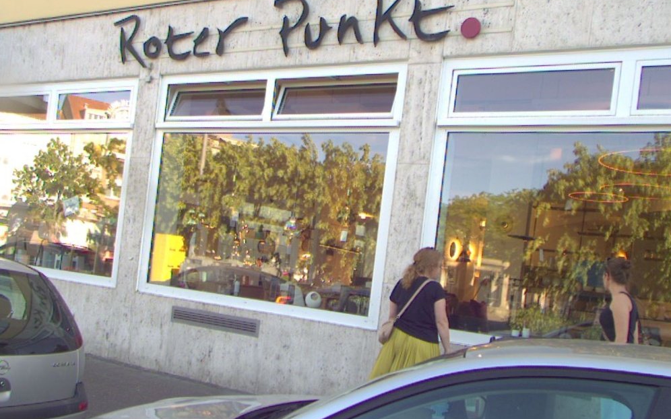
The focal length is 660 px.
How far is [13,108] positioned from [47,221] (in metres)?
1.85

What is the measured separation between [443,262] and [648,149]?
2.27m

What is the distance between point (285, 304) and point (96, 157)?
372 inches

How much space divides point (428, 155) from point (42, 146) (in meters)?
7.32

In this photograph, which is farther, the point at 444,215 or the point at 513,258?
the point at 513,258

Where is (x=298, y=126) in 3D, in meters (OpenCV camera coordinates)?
(-0.41, -0.84, 7.28)

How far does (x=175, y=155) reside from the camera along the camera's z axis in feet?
28.0

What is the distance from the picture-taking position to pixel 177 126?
26.5 ft

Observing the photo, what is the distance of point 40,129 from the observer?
9202 mm

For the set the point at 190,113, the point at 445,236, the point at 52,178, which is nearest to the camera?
the point at 445,236

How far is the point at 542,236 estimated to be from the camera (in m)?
19.6

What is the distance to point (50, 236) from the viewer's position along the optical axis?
8993 millimetres

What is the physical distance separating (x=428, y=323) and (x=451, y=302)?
1.50 ft

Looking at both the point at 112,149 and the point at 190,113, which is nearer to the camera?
the point at 190,113

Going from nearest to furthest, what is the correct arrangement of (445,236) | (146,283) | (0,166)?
(445,236) → (146,283) → (0,166)

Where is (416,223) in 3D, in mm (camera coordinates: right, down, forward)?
(770, 143, 6512)

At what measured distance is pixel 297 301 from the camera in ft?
26.8

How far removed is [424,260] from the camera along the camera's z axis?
18.9ft

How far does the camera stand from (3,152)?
33.6 feet

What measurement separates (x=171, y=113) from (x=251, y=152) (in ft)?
23.9

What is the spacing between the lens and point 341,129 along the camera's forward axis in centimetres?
708

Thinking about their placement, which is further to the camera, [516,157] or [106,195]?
[106,195]

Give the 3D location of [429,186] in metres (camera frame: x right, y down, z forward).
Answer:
(0.89, -0.20, 6.50)
